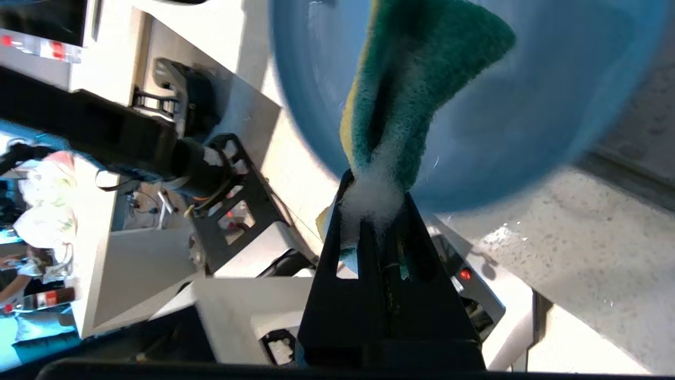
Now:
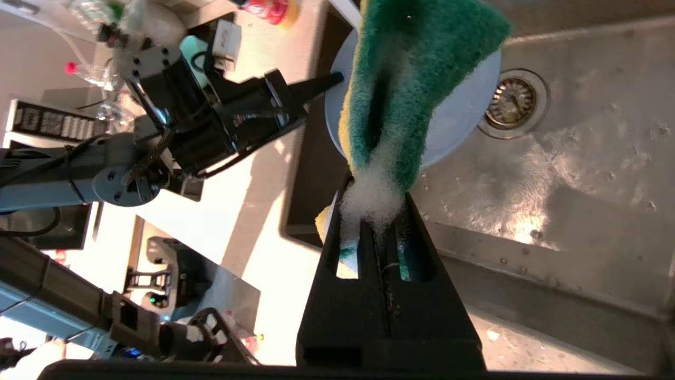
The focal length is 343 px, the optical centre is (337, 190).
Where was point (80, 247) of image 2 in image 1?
[79, 44]
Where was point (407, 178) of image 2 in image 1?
on the gripper
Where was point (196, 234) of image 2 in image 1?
[220, 41]
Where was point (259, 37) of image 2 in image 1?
out of view
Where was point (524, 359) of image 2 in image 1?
out of view
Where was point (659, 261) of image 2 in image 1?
out of view
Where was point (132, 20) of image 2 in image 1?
out of view
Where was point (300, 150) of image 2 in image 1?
out of view
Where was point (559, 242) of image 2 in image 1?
out of view
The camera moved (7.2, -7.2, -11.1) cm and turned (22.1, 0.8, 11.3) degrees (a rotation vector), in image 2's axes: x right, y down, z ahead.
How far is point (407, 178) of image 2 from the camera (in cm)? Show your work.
In image 1: it moves with the camera, so can't triangulate
Depth ≈ 10.4 cm
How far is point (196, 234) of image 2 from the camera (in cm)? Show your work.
In image 1: (220, 41)
Lens distortion: small
Without the rotation = (220, 41) rotated by (-22.1, -0.8, -11.3) degrees = (211, 204)
Parallax in y = 204 - 234 = -30 px
Pixels from centre = 204 - 190 = 14 px
Depth = (focal length × move down - pixels from centre × move ahead) / parallax = (343 × (-7.2) - 14 × (-11.1)) / (-30) = (-2469.6 - (-155.4)) / (-30) = -2314.2 / (-30) = 77.1 cm
